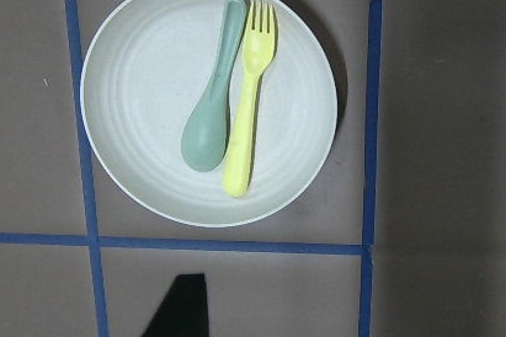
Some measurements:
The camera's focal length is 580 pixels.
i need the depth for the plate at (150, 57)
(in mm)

469 mm

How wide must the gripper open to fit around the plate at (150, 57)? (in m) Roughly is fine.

0.20 m

